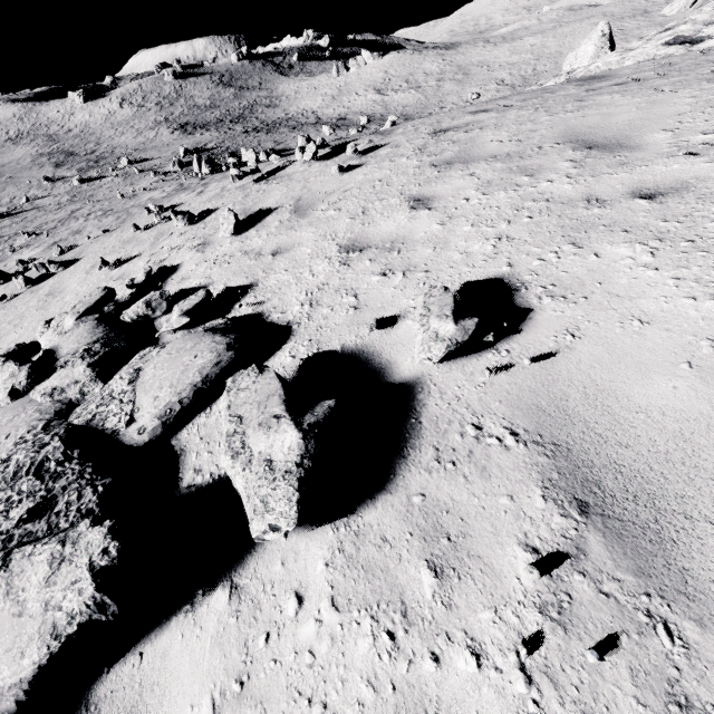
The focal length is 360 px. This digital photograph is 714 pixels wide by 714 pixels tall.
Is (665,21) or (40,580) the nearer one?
(40,580)

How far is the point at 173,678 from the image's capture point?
1.78m

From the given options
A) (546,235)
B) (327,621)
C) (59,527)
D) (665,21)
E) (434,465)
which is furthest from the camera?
(665,21)

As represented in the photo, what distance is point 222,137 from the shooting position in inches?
2003

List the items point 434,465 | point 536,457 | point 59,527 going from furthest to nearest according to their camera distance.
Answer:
point 59,527 → point 434,465 → point 536,457

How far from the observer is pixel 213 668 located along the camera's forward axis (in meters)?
1.74

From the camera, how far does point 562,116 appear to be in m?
4.97

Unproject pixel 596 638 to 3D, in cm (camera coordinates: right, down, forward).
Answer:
(89, 104, 132)

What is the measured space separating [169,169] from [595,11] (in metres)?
69.6

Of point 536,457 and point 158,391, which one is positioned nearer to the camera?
point 536,457

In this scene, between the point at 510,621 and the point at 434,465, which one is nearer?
the point at 510,621

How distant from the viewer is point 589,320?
2.34 meters

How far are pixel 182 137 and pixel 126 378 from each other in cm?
6802

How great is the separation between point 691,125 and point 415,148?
3825 millimetres

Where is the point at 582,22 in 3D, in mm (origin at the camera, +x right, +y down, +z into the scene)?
(33954, -50219, 53656)

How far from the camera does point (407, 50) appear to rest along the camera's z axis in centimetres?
6775

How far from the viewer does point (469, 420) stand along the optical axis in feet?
7.02

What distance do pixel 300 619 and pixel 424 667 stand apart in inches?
24.5

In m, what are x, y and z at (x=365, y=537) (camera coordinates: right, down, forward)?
(0.04, 0.96, 1.90)

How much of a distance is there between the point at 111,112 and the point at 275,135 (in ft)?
191

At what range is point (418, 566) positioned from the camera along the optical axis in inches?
67.2

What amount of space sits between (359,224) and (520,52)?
69853 mm

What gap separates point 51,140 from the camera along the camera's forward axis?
69.1m
